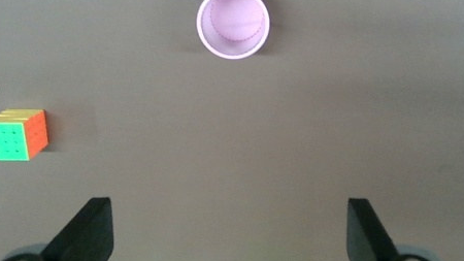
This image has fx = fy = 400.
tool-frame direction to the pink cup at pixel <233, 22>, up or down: Up.
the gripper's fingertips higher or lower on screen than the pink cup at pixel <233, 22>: Lower.
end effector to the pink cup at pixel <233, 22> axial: 433 mm.
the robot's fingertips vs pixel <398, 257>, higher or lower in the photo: Higher.
